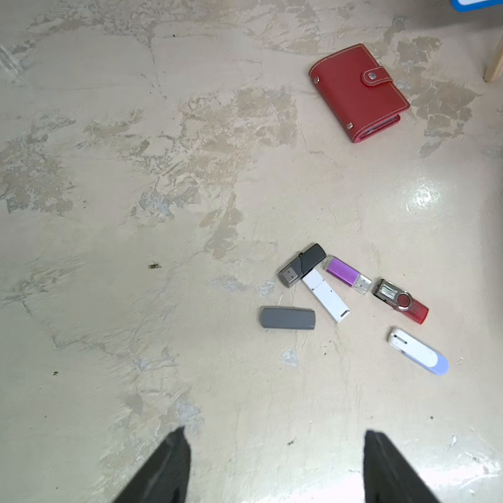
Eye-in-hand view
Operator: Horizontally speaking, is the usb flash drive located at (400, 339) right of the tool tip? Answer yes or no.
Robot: yes
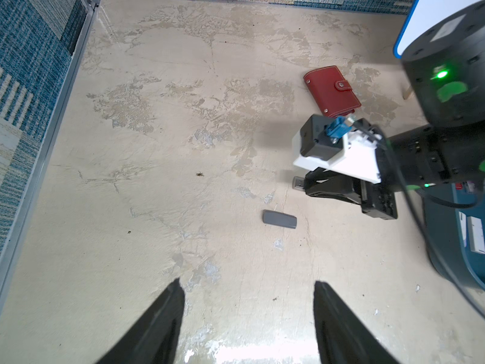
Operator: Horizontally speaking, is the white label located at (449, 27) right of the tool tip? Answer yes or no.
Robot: yes
